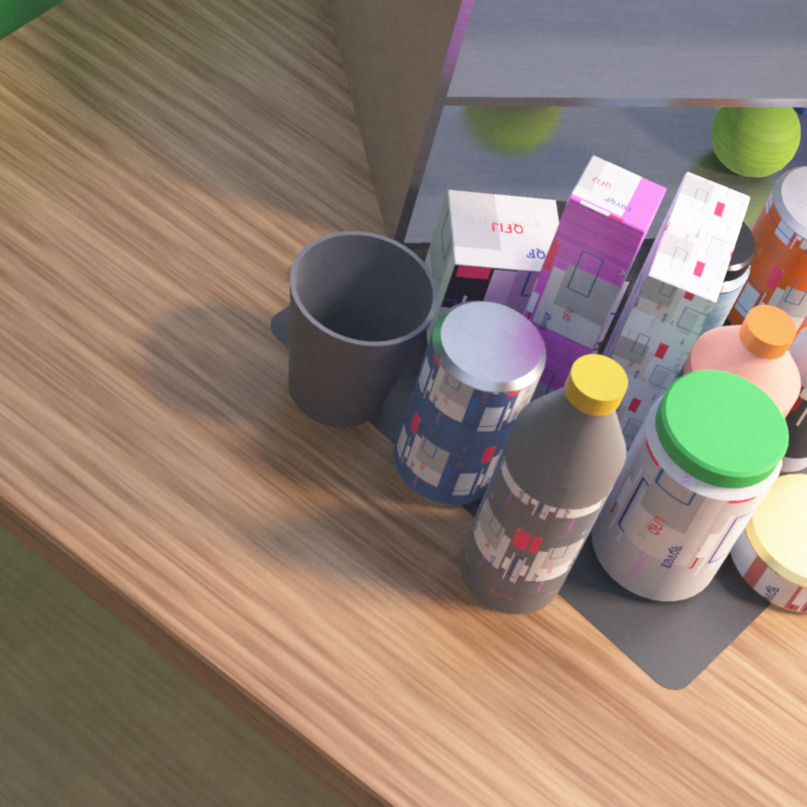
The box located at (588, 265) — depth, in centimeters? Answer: 98.0cm
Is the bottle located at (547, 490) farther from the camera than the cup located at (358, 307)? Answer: no
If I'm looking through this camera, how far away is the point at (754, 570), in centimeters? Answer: 104.9cm
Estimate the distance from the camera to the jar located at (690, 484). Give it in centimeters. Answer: 95.3cm
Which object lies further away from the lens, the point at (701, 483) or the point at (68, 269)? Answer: the point at (68, 269)
